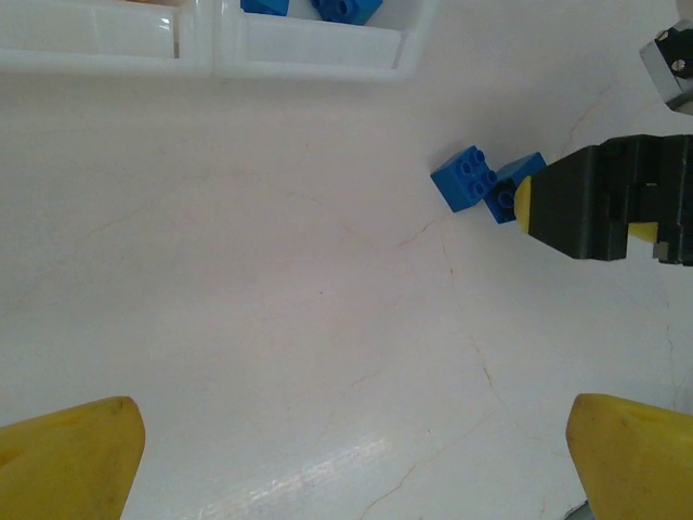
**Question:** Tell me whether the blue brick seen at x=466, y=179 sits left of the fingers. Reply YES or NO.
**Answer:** NO

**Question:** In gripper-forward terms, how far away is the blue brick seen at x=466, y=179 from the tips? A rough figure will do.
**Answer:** Roughly 0.21 m

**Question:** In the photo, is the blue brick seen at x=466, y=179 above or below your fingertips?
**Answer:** Above

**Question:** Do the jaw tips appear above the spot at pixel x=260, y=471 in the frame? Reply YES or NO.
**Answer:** YES

